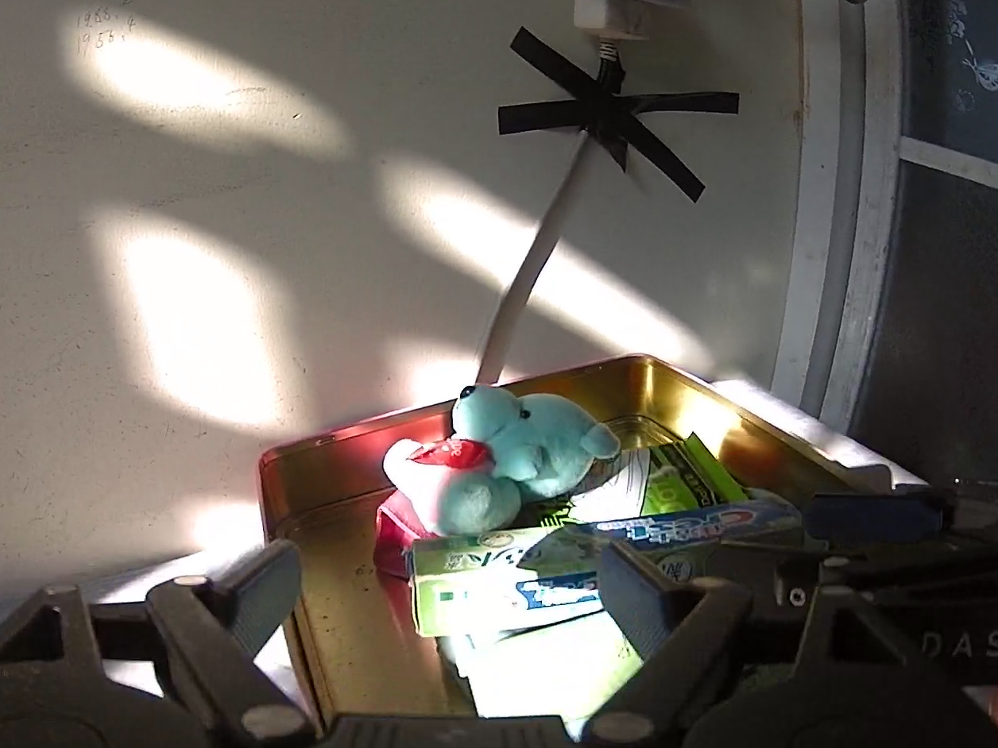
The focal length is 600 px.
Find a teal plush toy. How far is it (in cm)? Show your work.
Position in the image: (543, 441)
Opposite edges: (468, 386), (583, 477)
Span in the image = sqrt((583 - 468)^2 + (477 - 386)^2) = 147 px
Real span: about 7.5 cm
Depth = focal length * real span / span in the image = 600 * 7.5 / 147 = 30.6 cm
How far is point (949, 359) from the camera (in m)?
0.415
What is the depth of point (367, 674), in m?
0.285
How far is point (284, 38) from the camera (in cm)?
26.6
